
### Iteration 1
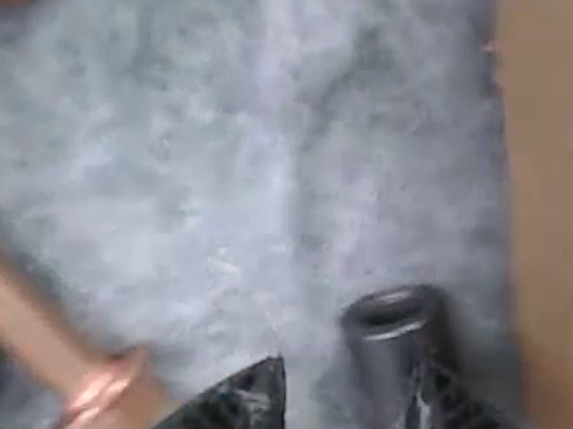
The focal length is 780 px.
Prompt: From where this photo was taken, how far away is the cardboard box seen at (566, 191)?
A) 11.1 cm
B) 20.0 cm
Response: A)

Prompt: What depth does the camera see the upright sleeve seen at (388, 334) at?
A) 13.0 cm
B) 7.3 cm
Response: A)


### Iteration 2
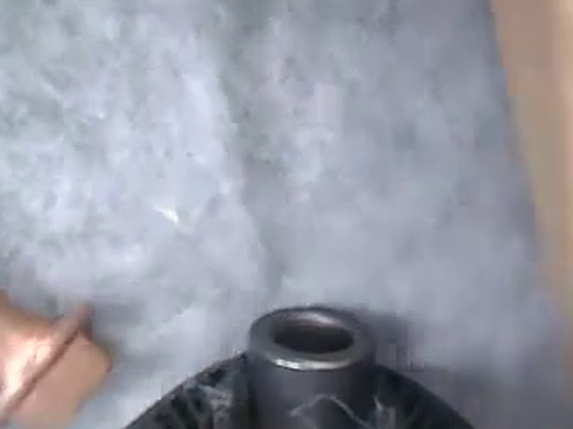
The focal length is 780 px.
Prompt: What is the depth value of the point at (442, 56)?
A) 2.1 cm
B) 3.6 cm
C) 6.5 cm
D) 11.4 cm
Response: D)

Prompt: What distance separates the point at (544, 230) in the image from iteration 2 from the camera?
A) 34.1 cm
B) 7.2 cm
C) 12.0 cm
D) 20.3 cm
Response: C)

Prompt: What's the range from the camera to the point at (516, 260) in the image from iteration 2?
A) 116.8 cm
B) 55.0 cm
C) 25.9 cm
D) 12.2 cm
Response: D)

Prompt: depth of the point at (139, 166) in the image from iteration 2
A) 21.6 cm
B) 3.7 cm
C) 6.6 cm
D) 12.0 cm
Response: D)

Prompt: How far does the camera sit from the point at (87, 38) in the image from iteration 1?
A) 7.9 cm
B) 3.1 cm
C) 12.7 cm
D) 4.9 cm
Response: C)

